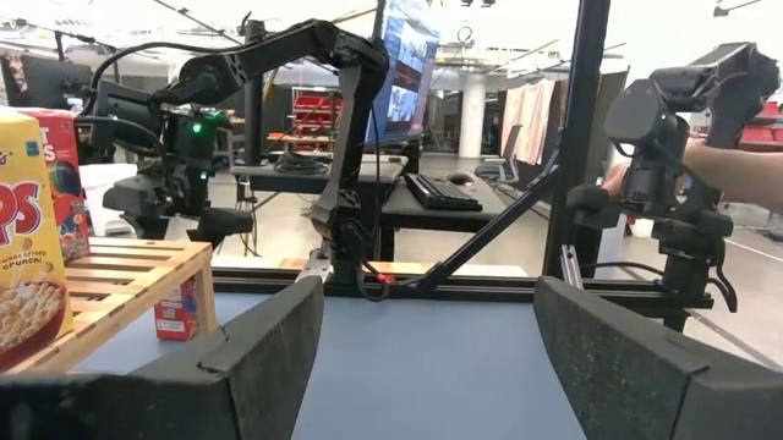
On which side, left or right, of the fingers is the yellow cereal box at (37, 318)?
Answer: Left
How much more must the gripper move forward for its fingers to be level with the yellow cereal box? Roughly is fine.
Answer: 8 cm
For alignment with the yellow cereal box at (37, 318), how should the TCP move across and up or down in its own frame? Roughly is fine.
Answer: Left 20 cm and down 6 cm
